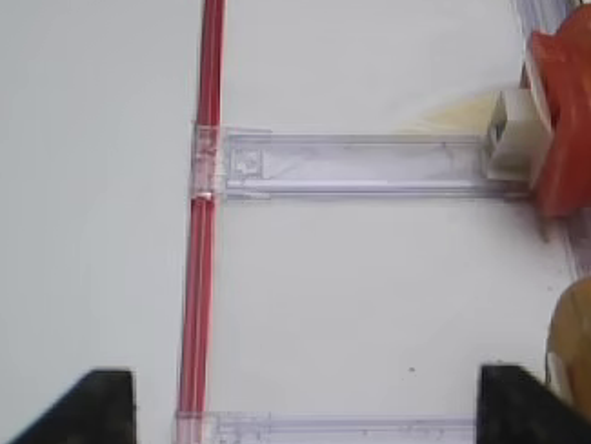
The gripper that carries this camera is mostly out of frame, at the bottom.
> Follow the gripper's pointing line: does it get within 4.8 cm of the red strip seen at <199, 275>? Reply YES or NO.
NO
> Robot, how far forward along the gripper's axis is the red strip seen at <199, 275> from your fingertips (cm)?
Approx. 24 cm
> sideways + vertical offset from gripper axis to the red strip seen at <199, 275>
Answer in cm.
Left: 4 cm, down: 9 cm
